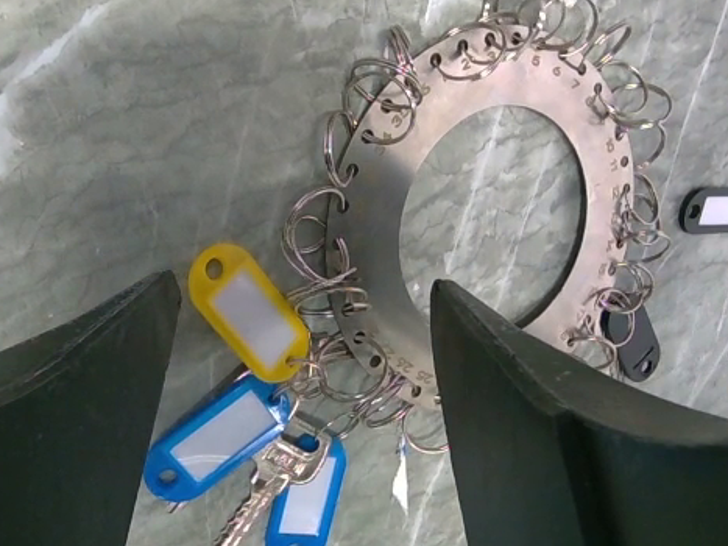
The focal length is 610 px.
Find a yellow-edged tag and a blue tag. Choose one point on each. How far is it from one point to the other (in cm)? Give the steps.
Yellow-edged tag: at (231, 290), depth ≈ 17.6 cm
Blue tag: at (245, 418), depth ≈ 18.7 cm
Gap in the image plane ≈ 4.1 cm
Depth gap = 18.7 − 17.6 = 1.1 cm
Distance = √(gap in the image plane² + depth gap²) = √(4.1² + 1.1²) = 4.2 cm
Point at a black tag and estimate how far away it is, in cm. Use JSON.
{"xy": [641, 353], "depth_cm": 27.8}
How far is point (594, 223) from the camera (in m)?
0.247
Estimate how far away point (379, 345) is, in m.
0.210
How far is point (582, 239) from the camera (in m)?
0.245
